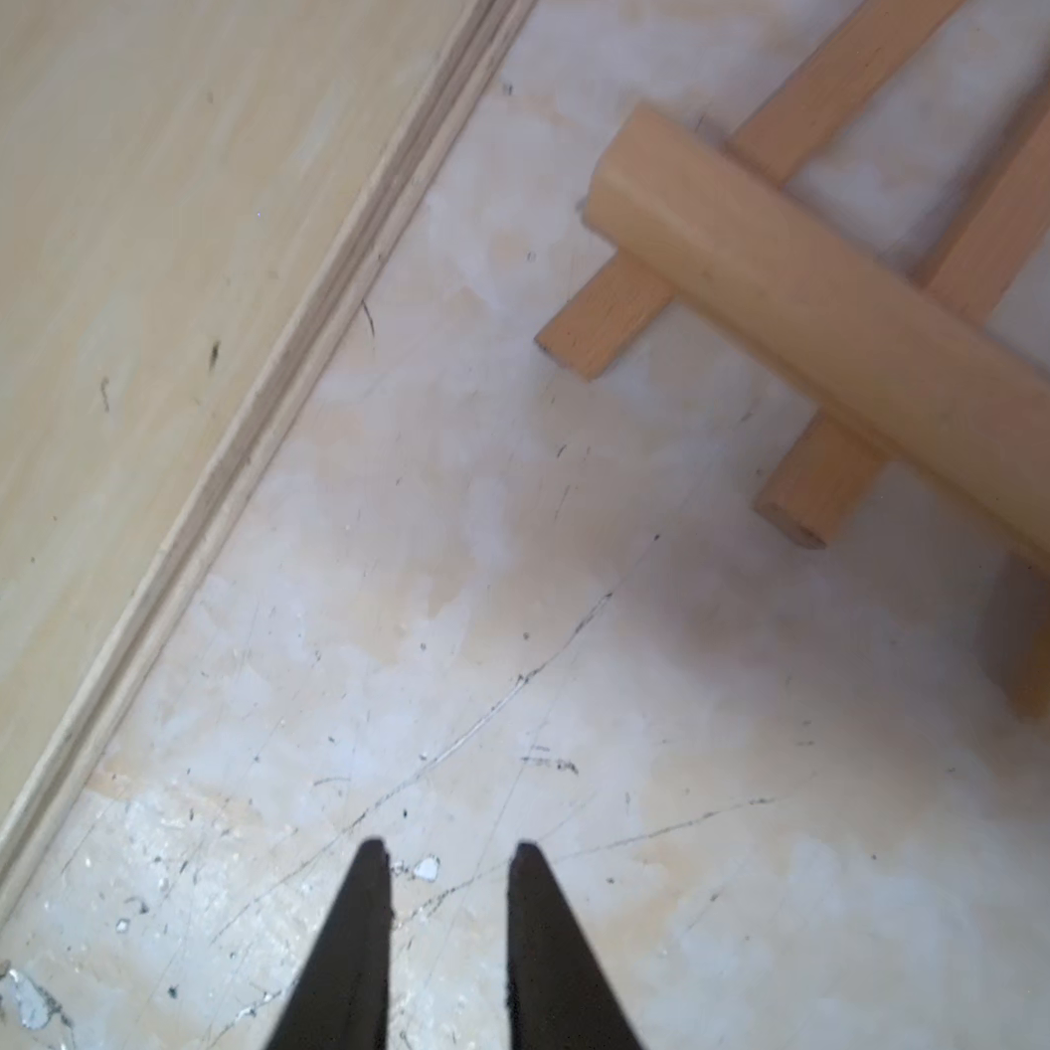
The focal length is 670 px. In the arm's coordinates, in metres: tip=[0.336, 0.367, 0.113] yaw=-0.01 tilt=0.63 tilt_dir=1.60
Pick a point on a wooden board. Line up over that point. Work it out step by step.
Wooden board: at (861, 340)
Spot straight below the gripper: (445, 757)
Offset right in the image ~ 0.097 m
Offset up in the image ~ 0.098 m
Image right, in the arm's axes = (cos(yaw), sin(yaw)) = (cos(-0.01), sin(-0.01)) = (1.000, -0.010)
Image up, in the arm's axes = (-sin(yaw), cos(yaw)) = (0.010, 1.000)
Move = offset right * image right + offset up * image up = 0.097 * (1.000, -0.010) + 0.098 * (0.010, 1.000) = (0.098, 0.097) m
New position = tip + move = (0.336, 0.367) + (0.098, 0.097) = (0.434, 0.464) m
Length of the move = sqrt(0.098**2 + 0.097**2) = 0.138 m
Lined up to begin with (within 0.02 m)? 0.138 >= 0.02, so no
